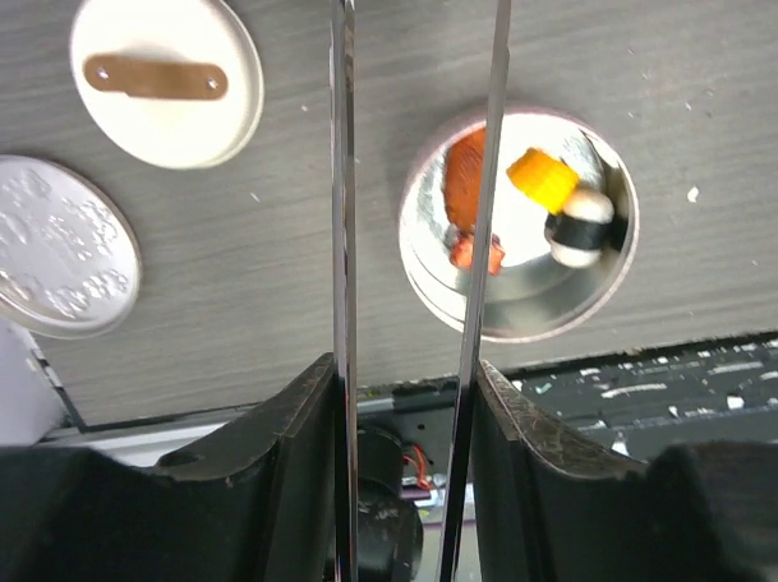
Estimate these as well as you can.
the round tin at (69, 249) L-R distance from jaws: 24.7 cm left
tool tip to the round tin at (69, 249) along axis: 18.1 cm
